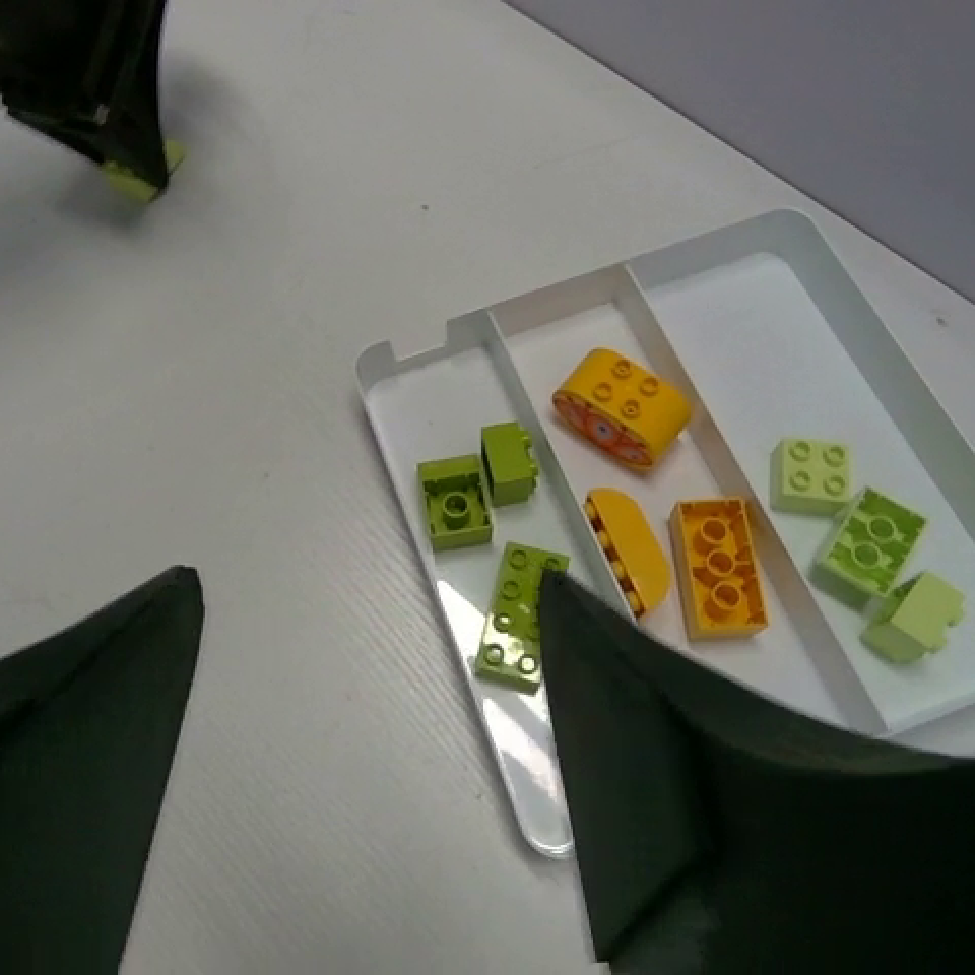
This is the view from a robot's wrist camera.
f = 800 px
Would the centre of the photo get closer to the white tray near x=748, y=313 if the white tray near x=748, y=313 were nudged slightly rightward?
no
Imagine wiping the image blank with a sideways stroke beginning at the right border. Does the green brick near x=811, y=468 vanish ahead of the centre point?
yes
